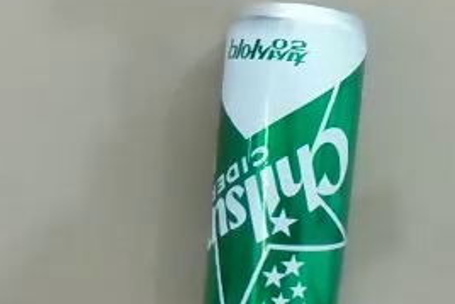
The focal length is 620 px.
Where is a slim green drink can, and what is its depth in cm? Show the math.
Position in the image: (294, 56)
Edges: (215, 184), (348, 198)
Size in pixels = √((348 − 215)² + (198 − 184)²) = 134 px
Physical size ≈ 4.8 cm
Depth = focal length × physical size ÷ size in pixels = 620 × 4.8 ÷ 134 = 22.2 cm
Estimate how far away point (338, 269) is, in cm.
22.9
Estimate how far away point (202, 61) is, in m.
0.246
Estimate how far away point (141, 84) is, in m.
0.242
